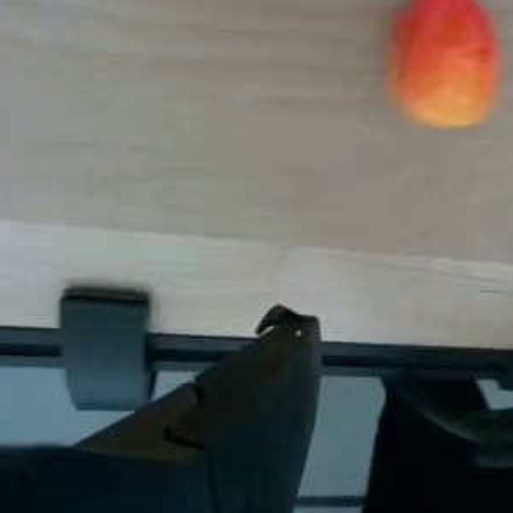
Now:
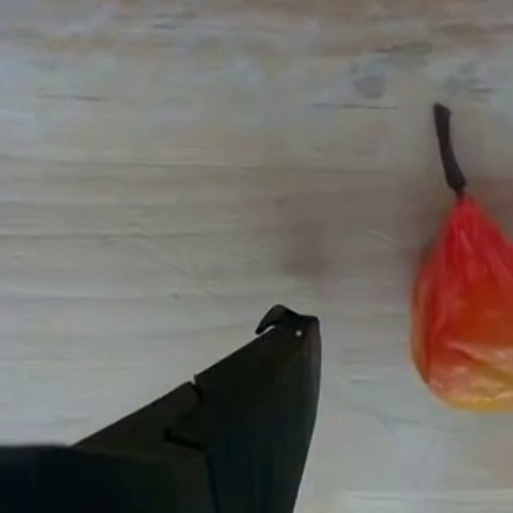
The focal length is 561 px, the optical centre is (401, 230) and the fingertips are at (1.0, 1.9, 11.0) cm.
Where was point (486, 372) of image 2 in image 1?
[446, 81]
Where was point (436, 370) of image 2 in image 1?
[407, 81]
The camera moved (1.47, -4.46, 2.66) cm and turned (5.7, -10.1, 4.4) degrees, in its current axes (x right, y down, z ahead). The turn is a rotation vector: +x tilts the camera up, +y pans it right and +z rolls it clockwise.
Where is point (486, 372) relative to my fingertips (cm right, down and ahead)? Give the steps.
Same point in image 1: (446, 81)
Lens distortion: small
Corrected for the turn = (446, 81) rotated by (-5.7, 10.1, -4.4) degrees = (536, 129)
Disparity in y = 129 - 372 = -243 px
Pixels from centre = 129 - 230 = -101 px
Depth = (focal length · move down - pixels from centre · move ahead) / disparity = (561 · (-4.46) - (-101) · 2.66) / (-243) = (-2502.06 - (-268.66)) / (-243) = -2233.4 / (-243) = 9.2 cm
Right of the camera = (x - centre x) · depth / focal length = (486 - 401) · 9.2 / 561 = 1.4 cm
Down from the camera = (y - centre y) · depth / focal length = (372 - 230) · 9.2 / 561 = 2.3 cm
From the fingertips = (right, down, depth) - fingertips = (1.4, 2.3, 9.2) - (1.0, 1.9, 11.0) = (0.4, 0.4, -1.8) cm
Between the fingers? yes
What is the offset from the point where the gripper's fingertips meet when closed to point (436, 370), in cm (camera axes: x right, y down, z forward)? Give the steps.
Same point in image 1: (407, 81)
Lens distortion: small
Corrected for the turn = (407, 81) rotated by (-5.7, 10.1, -4.4) degrees = (497, 134)
Disparity in y = 134 - 370 = -236 px
Pixels from centre = 134 - 230 = -96 px
Depth = (focal length · move down - pixels from centre · move ahead) / disparity = (561 · (-4.46) - (-96) · 2.66) / (-236) = (-2502.06 - (-255.36)) / (-236) = -2246.7 / (-236) = 9.5 cm
Right of the camera = (x - centre x) · depth / focal length = (436 - 401) · 9.5 / 561 = 0.6 cm
Down from the camera = (y - centre y) · depth / focal length = (370 - 230) · 9.5 / 561 = 2.4 cm
From the fingertips = (right, down, depth) - fingertips = (0.6, 2.4, 9.5) - (1.0, 1.9, 11.0) = (-0.4, 0.5, -1.5) cm
Between the fingers? yes
